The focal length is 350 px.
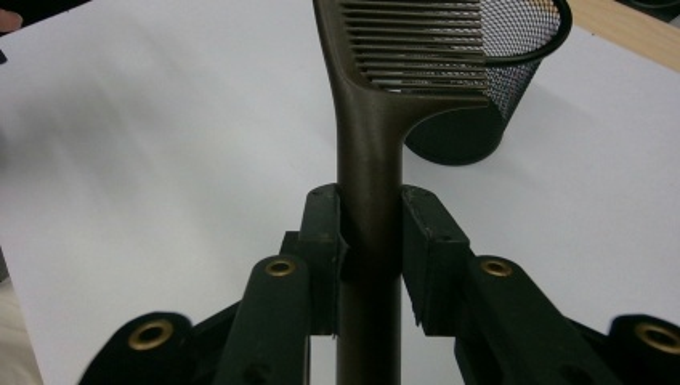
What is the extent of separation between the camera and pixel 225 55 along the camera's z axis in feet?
1.092

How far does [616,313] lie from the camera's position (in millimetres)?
199

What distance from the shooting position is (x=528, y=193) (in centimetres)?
24.1

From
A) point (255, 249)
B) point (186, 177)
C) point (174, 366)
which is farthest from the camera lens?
point (186, 177)

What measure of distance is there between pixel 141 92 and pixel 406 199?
31.6cm

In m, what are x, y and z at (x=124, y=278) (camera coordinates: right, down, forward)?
(-0.141, 0.057, 0.227)

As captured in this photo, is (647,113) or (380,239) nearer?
(380,239)

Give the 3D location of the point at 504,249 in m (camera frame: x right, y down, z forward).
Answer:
(0.105, 0.037, 0.222)

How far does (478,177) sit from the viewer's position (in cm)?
25.0

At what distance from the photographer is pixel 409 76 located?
3.21 inches

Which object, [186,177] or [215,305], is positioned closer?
[215,305]

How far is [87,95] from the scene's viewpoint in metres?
0.316

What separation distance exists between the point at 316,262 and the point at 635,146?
0.294m

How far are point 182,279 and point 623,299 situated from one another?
26.8 centimetres

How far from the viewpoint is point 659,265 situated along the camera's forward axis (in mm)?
211

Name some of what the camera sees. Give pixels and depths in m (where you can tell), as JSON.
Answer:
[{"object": "comb", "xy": [369, 145], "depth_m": 0.079}, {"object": "cup", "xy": [481, 113]}]

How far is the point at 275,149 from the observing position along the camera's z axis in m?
0.272

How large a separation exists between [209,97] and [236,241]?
143mm
